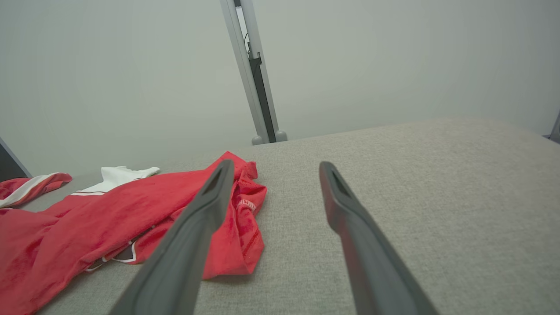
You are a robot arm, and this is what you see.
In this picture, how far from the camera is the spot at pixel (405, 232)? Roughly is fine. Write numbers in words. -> Nineteen centimetres.
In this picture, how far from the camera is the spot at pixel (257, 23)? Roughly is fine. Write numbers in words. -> Sixty-two centimetres.
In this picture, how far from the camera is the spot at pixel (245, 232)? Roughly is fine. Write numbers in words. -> Nineteen centimetres.
